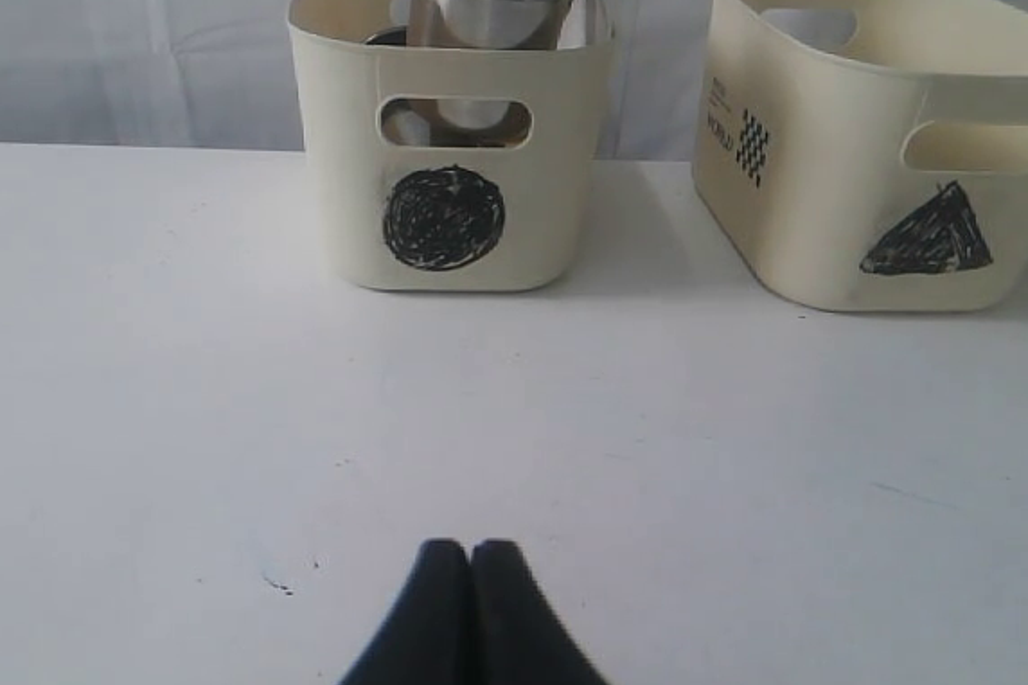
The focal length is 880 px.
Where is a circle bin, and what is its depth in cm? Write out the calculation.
Position in the image: (417, 218)
Opposite edges: (304, 133), (599, 133)
Size in the image = 599 - 304 = 295 px
Real size ≈ 15.7 cm
Depth = focal length * real size / size in the image = 880 * 15.7 / 295 = 46.8 cm
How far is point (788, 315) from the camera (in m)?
0.513
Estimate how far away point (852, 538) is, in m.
0.366
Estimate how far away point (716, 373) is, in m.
0.462
